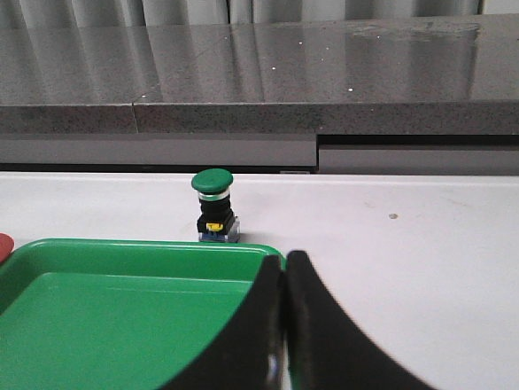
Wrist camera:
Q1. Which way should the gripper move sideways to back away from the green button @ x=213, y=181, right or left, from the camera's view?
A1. right

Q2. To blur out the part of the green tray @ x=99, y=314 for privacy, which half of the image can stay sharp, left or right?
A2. right

